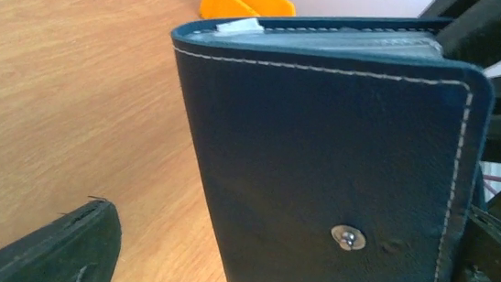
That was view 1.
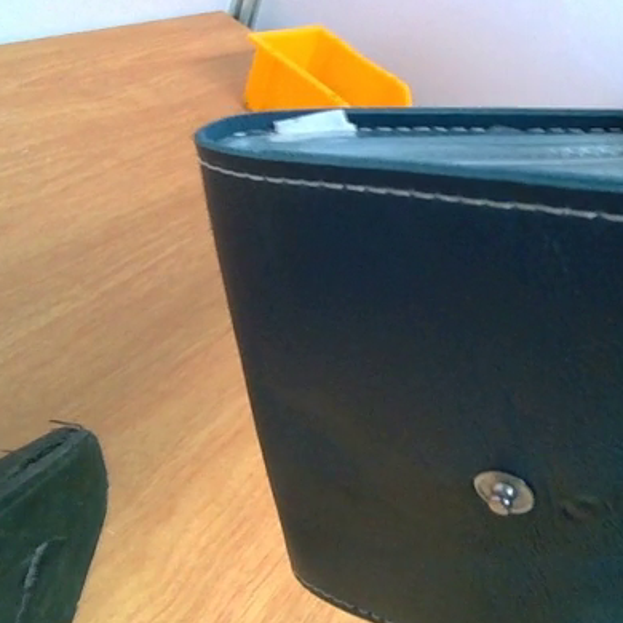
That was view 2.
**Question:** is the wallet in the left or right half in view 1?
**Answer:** right

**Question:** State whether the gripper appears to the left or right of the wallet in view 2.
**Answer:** left

